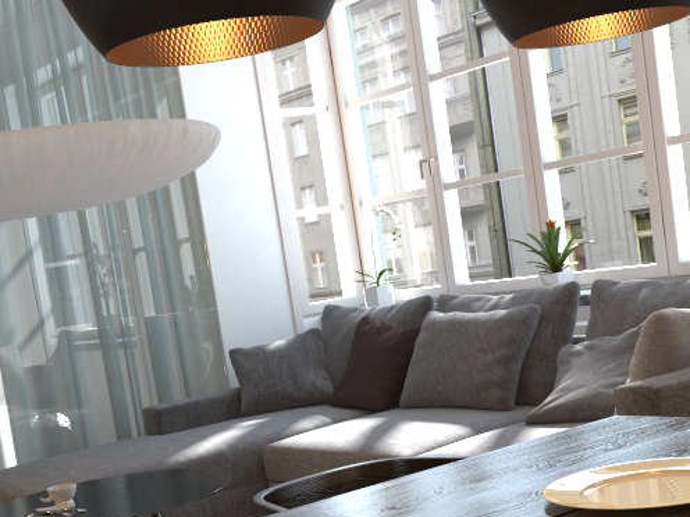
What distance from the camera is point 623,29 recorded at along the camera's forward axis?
2103 mm

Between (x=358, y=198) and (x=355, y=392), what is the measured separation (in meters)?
1.62

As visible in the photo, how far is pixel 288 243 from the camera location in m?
6.53

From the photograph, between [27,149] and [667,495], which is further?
[27,149]

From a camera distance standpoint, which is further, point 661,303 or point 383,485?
point 661,303

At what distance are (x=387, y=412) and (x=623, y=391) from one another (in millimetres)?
1891

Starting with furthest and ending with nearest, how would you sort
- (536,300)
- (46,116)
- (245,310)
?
1. (245,310)
2. (46,116)
3. (536,300)

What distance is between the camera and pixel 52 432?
567 centimetres

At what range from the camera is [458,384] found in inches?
194

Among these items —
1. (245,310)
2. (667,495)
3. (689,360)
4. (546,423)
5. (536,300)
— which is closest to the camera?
(667,495)

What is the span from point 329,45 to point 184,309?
170 cm

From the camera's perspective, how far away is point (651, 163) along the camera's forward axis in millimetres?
5157

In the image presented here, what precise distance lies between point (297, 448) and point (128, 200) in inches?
71.6

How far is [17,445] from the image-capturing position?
5571 millimetres

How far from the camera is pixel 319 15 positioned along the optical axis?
4.99 feet

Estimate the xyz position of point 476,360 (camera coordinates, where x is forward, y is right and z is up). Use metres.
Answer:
(4.88, 0.52, -0.41)

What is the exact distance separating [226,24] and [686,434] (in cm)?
127

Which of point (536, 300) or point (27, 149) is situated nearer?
point (27, 149)

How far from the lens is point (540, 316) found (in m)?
4.87

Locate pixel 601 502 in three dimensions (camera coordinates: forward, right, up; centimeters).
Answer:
(194, 41, -39)

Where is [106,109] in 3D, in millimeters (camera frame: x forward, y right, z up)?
(5998, -1146, 710)

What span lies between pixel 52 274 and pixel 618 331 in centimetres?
269

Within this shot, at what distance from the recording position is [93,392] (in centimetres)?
582
